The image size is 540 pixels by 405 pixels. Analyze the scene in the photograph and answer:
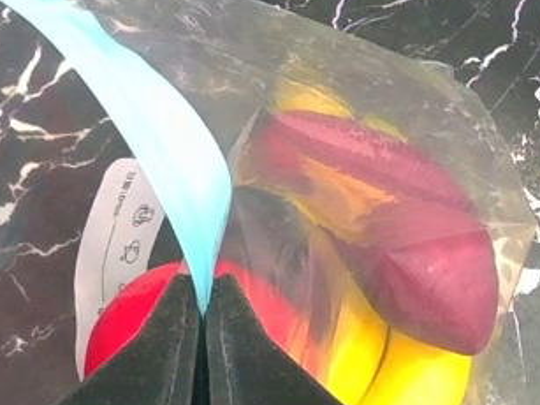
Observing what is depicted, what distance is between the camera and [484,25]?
0.39 metres

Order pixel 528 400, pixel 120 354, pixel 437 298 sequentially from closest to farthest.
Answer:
1. pixel 120 354
2. pixel 437 298
3. pixel 528 400

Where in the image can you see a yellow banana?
(407, 379)

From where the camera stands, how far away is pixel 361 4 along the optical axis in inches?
15.58

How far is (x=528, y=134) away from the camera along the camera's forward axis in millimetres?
379

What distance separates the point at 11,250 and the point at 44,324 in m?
0.04

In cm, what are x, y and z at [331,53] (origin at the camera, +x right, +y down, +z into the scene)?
(3.0, -7.4, 38.4)

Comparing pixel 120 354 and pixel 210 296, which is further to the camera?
pixel 210 296

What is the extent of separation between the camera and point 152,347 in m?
0.10

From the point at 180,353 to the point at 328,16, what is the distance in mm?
316

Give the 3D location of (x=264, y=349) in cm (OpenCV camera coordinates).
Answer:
(-0.1, 2.0, 10.5)

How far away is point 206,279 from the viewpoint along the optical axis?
0.12 m

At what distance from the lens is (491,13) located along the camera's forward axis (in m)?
0.39

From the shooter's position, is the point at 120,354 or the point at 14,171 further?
the point at 14,171

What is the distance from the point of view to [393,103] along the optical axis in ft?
1.24

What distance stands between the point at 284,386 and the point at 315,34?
31.6 centimetres

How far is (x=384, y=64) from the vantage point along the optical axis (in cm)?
38.5

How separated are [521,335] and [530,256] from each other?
0.04 meters

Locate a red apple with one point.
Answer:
(125,309)
